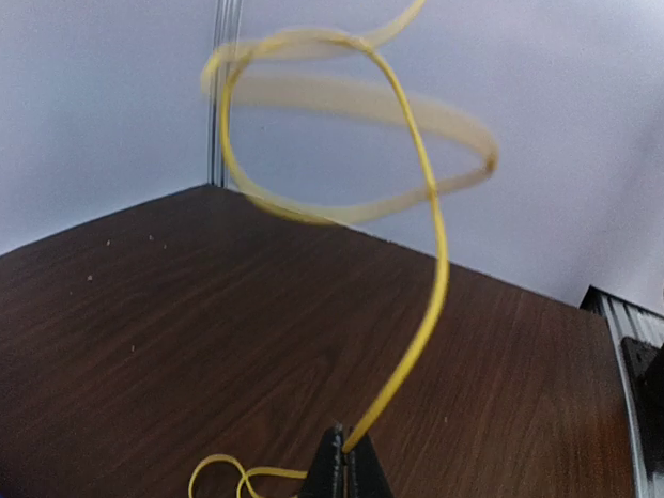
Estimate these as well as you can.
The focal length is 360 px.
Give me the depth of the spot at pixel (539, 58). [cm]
37.3 cm.
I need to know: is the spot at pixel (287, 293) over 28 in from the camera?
No.
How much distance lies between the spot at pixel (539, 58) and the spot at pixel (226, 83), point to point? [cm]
54.1 cm.
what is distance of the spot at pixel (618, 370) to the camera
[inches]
11.1 in.
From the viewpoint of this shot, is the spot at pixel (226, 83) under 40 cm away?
No.
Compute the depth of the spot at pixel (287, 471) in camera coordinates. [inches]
7.3 in.
